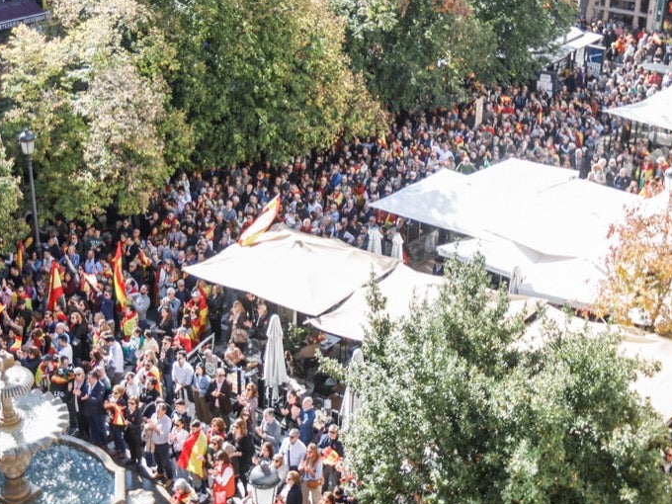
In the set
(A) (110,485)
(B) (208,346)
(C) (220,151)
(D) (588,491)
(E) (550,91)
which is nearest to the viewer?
(D) (588,491)

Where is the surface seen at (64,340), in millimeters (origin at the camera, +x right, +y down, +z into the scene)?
(-4792, 1557, 18100)

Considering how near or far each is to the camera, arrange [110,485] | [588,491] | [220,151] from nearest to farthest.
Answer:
[588,491]
[110,485]
[220,151]

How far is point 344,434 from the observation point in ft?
45.0

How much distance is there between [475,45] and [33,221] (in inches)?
557

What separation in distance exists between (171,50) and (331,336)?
25.8 feet

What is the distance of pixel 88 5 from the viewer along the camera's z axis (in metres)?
23.8

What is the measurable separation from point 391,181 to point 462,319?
500 inches

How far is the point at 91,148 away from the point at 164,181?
2511 mm

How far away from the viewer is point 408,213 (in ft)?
73.2

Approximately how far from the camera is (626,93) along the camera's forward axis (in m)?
33.2

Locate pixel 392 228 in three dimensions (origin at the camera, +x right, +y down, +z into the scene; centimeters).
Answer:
(129, -55, 2397)

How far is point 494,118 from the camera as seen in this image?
101 feet

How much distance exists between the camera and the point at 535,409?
39.3 feet

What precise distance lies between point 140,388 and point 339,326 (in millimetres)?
3560

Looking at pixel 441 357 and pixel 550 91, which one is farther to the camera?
pixel 550 91

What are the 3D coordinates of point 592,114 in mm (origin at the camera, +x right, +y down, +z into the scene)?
(7695, -4175, 31521)

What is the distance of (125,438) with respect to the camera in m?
17.2

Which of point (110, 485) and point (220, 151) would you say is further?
point (220, 151)

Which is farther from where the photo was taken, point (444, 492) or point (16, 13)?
point (16, 13)

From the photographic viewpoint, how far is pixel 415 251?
2516cm

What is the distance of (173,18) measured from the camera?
24052 mm

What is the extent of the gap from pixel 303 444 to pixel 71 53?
11000 mm
